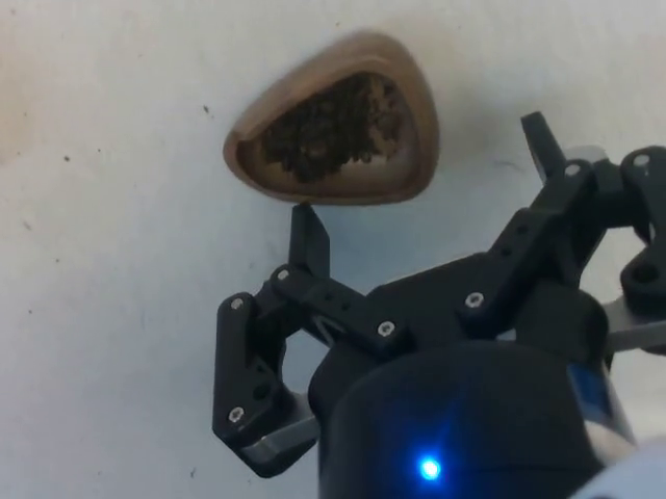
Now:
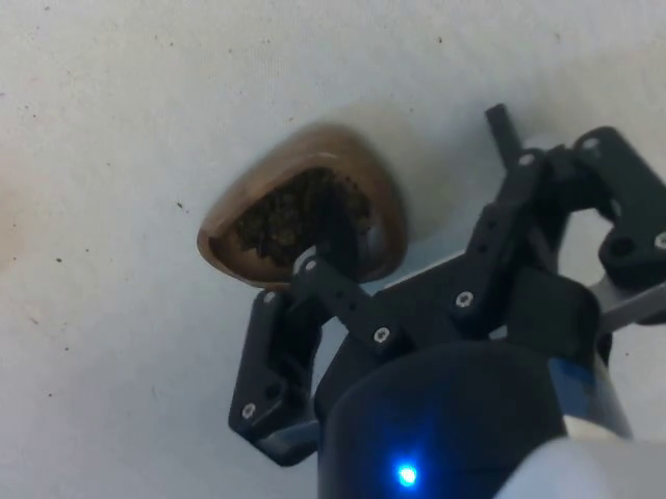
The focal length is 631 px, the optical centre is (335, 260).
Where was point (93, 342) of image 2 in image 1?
[86, 255]
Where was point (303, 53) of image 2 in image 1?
out of view
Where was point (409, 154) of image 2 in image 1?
[450, 76]
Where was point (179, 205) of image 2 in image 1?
[205, 109]
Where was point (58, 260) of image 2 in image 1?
[66, 158]
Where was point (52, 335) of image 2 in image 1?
[44, 243]
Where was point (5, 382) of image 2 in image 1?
out of view
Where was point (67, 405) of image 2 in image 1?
[45, 325]
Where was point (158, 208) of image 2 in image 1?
[183, 110]
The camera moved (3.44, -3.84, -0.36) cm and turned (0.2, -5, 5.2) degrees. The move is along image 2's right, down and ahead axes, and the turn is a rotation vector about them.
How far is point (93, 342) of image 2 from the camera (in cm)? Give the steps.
Match in image 1: (86, 255)
Lens distortion: small
Corrected for the turn = (86, 255) rotated by (-0.2, 5, -5.2) degrees = (148, 277)
Disparity in y = 277 − 342 = -65 px
Pixels from centre = 277 − 260 = 17 px
Depth = (focal length × move down − pixels from centre × move ahead) ÷ disparity = (631 × (-3.84) − 17 × (-0.36)) ÷ (-65) = (-2423.04 − (-6.12)) ÷ (-65) = -2416.92 ÷ (-65) = 37.2 cm
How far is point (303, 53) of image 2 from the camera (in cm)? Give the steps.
Match in image 1: out of view, so can't triangulate
Depth by eye ≈ 24.9 cm
